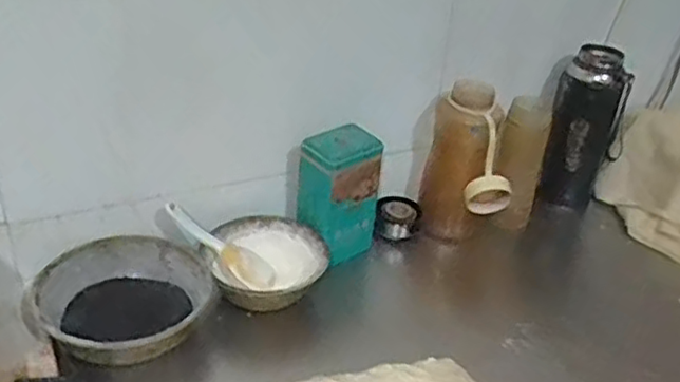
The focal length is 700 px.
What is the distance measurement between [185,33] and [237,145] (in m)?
0.155

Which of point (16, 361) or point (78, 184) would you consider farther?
point (78, 184)

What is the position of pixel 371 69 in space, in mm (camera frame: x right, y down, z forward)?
(41, -162, 934)

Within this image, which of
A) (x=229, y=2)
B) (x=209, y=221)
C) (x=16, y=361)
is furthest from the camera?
(x=209, y=221)

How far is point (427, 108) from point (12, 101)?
510mm

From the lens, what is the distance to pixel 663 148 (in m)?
0.958

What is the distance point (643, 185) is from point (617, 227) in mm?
69

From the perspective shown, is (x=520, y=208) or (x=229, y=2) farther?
(x=520, y=208)

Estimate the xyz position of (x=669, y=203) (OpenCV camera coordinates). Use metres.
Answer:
(0.450, 0.017, 0.959)

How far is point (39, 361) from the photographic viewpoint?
72.8 centimetres

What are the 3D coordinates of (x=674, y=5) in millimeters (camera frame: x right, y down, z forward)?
(468, -260, 984)

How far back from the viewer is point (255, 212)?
0.910 m

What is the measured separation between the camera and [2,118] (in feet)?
2.426

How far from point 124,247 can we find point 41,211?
10.3 centimetres

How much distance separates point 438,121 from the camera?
0.925 meters

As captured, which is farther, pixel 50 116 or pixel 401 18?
pixel 401 18

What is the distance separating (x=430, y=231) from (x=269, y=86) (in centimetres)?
30.5

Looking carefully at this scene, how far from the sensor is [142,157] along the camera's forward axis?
2.738 feet

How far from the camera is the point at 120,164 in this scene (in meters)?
0.827

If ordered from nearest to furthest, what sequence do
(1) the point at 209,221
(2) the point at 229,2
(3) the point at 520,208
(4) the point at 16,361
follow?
(4) the point at 16,361
(2) the point at 229,2
(1) the point at 209,221
(3) the point at 520,208

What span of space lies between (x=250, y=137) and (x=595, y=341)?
49.7 cm

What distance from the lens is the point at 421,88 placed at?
950 mm

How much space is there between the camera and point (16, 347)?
29.04 inches
